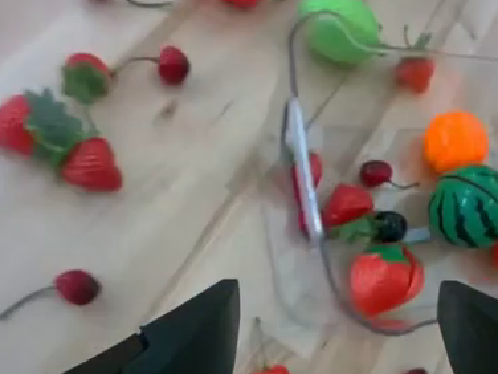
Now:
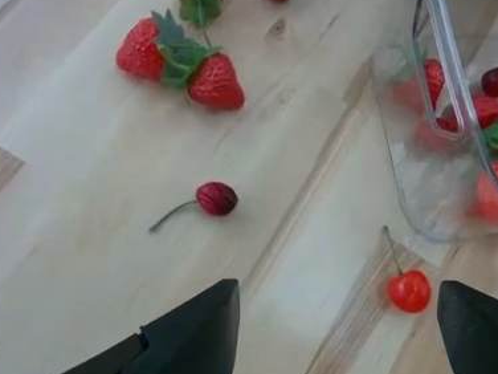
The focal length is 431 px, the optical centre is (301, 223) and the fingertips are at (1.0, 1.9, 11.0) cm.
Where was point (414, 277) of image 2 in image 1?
out of view
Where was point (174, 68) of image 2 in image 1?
[45, 148]
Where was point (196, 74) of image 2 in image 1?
[69, 157]
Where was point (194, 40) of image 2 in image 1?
[75, 117]
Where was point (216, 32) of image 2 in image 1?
[102, 109]
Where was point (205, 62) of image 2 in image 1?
[79, 147]
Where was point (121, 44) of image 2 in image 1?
out of view
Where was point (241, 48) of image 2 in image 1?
[128, 127]
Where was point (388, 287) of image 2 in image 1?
out of view
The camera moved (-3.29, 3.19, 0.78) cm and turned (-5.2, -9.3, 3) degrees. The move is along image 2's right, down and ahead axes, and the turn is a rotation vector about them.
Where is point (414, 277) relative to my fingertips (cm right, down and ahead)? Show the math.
In image 1: out of view, so can't triangulate
Estimated depth ≈ 25.1 cm
Right of the camera = (x - centre x) × depth / focal length = (414 - 301) × 25.1 / 431 = 6.6 cm
Down from the camera = (y - centre y) × depth / focal length = (277 - 223) × 25.1 / 431 = 3.1 cm
Offset = (right, down, depth) - fingertips = (6.6, 3.1, 25.1) - (1.0, 1.9, 11.0) = (5.6, 1.2, 14.1) cm
Between the fingers? no
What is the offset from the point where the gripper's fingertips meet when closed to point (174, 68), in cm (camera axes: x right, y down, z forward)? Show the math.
In image 1: (45, 148)
Lens distortion: small
With the camera's turn undone = (45, 148) rotated by (5.2, 9.3, -3) degrees = (124, 125)
Shift in y = 125 - 68 = 57 px
Pixels from centre = 125 - 223 = -98 px
Depth = (focal length × move down - pixels from centre × move ahead) / shift = (431 × 3.19 - (-98) × 0.78) / 57 = (1374.89 - (-76.44)) / 57 = 1451.33 / 57 = 25.5 cm
Right of the camera = (x - centre x) × depth / focal length = (174 - 301) × 25.5 / 431 = -7.5 cm
Down from the camera = (y - centre y) × depth / focal length = (68 - 223) × 25.5 / 431 = -9.2 cm
Offset = (right, down, depth) - fingertips = (-7.5, -9.2, 25.5) - (1.0, 1.9, 11.0) = (-8.5, -11.1, 14.5) cm
Between the fingers? no
